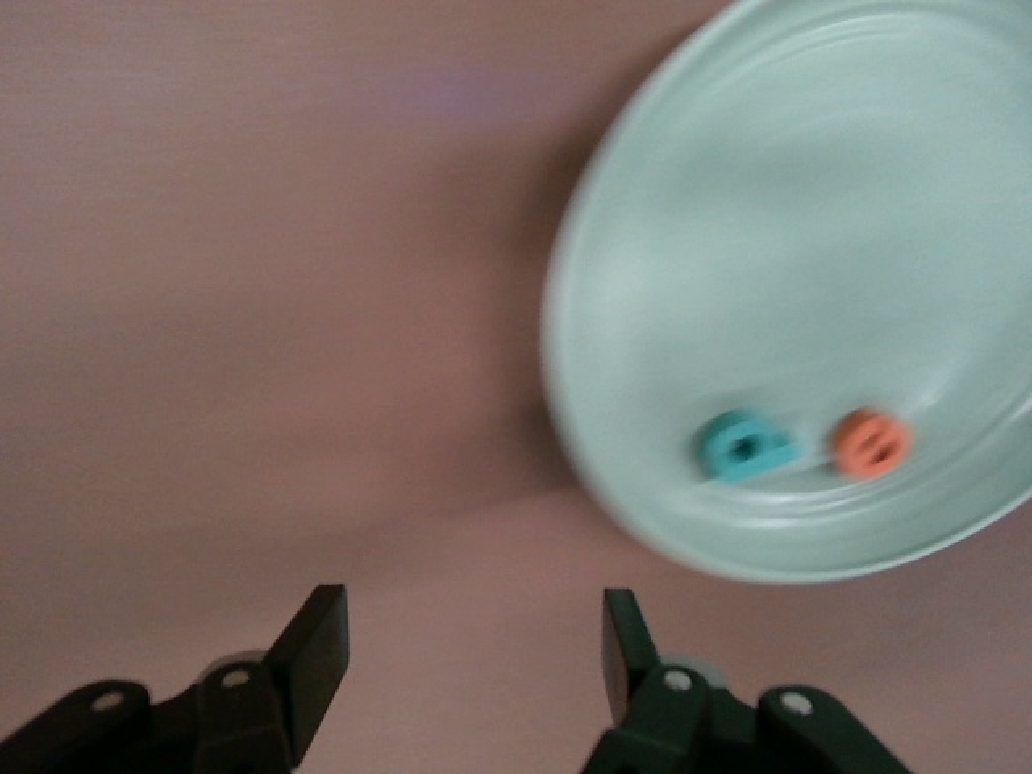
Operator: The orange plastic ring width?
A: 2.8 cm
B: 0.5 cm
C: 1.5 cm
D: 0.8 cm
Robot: A
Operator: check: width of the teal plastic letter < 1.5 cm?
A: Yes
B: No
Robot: B
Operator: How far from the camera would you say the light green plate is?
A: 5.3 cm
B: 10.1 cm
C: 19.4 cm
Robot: C
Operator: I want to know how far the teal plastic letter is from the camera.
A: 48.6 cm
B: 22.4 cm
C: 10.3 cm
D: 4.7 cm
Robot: B
